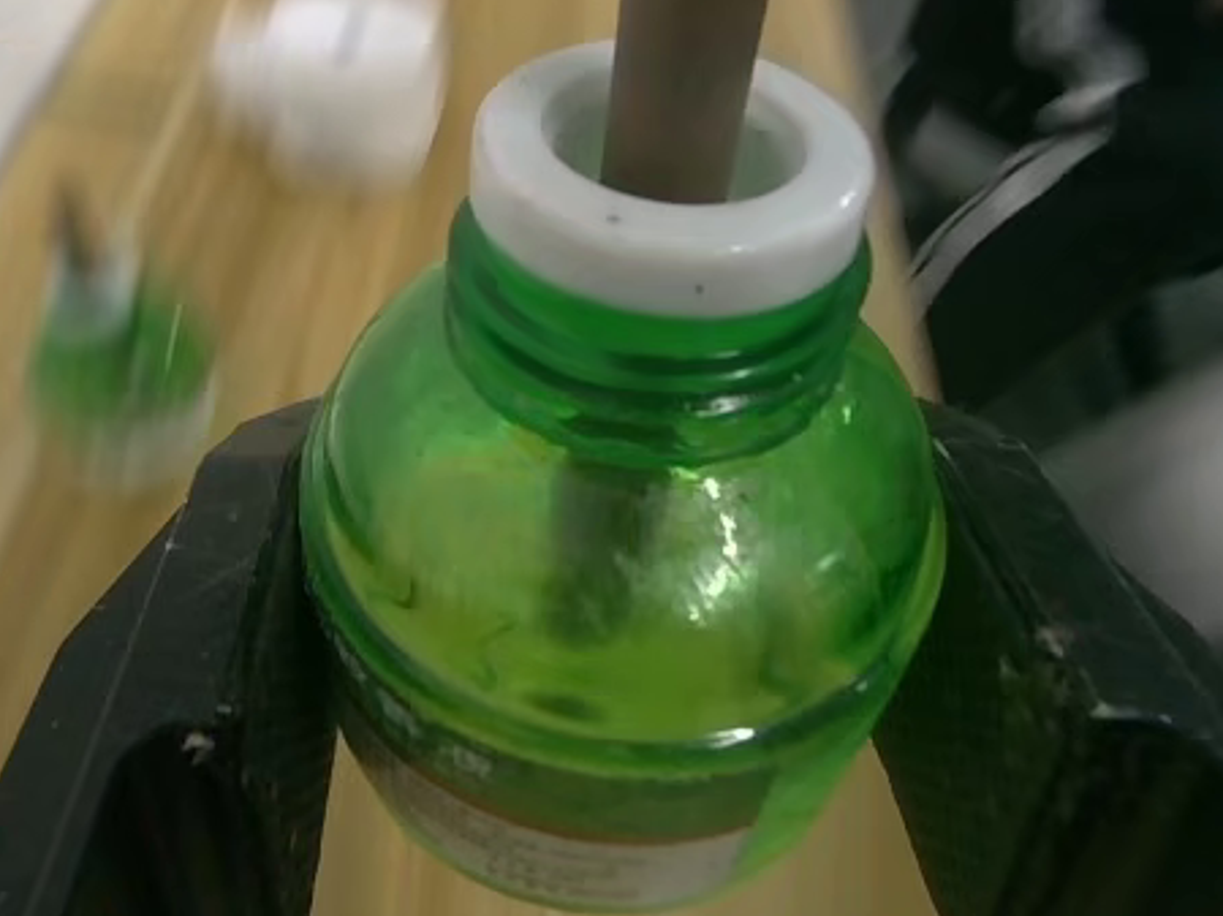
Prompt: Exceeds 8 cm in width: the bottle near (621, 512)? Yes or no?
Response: No

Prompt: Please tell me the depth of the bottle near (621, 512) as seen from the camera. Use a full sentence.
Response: The range from the camera to the bottle near (621, 512) is 6.2 cm.

